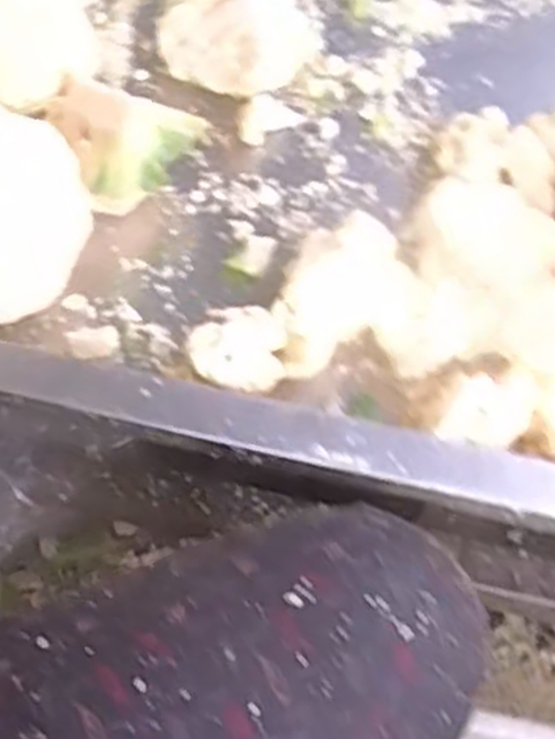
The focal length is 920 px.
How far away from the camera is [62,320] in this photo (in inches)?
23.80

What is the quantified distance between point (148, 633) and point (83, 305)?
0.269m

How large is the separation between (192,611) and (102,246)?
31.7 cm

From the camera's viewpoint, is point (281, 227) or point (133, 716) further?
point (281, 227)

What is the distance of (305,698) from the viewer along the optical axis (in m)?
0.401

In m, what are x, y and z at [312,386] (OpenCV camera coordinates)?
(0.022, 0.011, 0.614)

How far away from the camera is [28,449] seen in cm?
69.7

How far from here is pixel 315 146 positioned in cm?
71.0

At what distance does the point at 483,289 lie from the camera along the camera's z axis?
64.3 cm

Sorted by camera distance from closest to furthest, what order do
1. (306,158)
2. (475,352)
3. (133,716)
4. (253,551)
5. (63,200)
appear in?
(133,716)
(253,551)
(63,200)
(475,352)
(306,158)

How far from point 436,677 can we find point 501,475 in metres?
0.139

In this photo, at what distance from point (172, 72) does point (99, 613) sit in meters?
0.456

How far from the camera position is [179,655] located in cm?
40.1

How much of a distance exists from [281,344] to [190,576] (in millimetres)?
198

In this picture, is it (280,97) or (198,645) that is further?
(280,97)

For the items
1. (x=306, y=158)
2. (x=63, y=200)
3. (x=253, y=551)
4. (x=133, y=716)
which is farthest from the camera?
(x=306, y=158)

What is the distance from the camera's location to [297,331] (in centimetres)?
58.1

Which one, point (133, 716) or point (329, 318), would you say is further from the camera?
point (329, 318)

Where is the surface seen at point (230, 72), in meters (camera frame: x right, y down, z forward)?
(-0.036, -0.220, 0.683)

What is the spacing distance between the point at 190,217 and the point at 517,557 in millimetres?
361

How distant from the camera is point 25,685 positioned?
0.391 metres

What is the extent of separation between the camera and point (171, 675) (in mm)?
397

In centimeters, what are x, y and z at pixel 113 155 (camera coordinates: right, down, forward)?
(-10.7, -13.9, 58.8)
